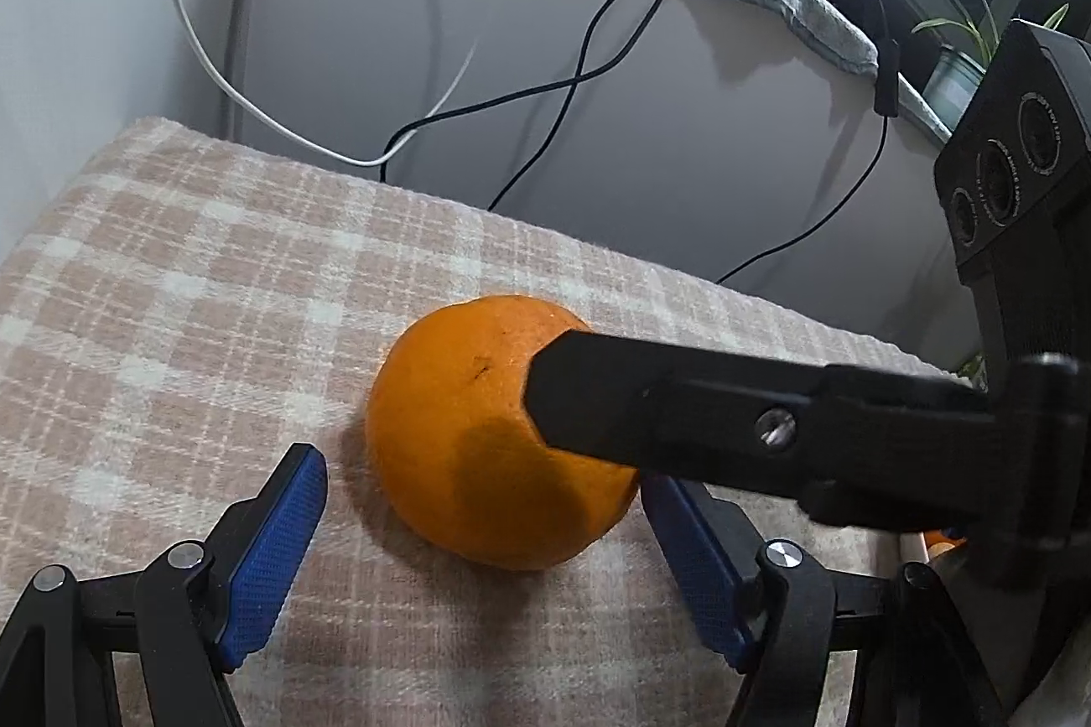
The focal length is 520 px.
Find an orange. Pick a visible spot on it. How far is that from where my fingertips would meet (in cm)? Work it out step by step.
Where the fingertips would meet: at (481, 450), depth ≈ 13.1 cm
Orange: at (461, 463), depth ≈ 9.7 cm
Forward = object depth - fingertip depth = 9.7 - 13.1 = -3.4 cm
Right of the fingertips ≈ -0.4 cm
Down from the fingertips ≈ -0.6 cm
Total distance = sqrt(forward^2 + right^2 + down^2) = sqrt((-3.4)^2 + (-0.4)^2 + (-0.6)^2) = 3.5 cm
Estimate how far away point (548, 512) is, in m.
0.097
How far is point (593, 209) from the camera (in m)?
0.430
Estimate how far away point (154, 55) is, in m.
0.200
